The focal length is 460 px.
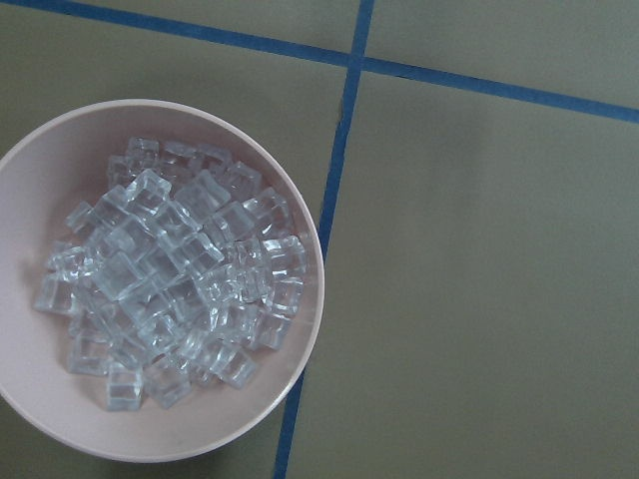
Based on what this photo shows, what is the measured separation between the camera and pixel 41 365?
288 millimetres

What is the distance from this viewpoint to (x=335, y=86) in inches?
13.49

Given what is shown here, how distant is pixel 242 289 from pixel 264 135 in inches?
4.70

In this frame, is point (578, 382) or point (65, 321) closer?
point (65, 321)

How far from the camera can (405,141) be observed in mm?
346

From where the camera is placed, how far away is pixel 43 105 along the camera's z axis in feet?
1.115

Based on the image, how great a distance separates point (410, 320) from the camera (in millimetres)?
354

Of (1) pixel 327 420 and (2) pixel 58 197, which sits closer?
(2) pixel 58 197

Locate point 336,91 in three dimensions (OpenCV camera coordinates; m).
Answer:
(0.012, -0.109, 0.343)

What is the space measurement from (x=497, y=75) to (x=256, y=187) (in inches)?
7.90

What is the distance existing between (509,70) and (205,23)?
22.8 cm

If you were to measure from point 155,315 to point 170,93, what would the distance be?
0.536ft

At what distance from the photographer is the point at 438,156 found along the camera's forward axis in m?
0.346

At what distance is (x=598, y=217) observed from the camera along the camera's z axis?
35.1 centimetres

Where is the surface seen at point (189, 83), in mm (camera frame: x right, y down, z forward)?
(-97, -114, 341)

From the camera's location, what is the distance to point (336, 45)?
34.1 cm

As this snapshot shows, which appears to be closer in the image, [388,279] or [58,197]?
[58,197]
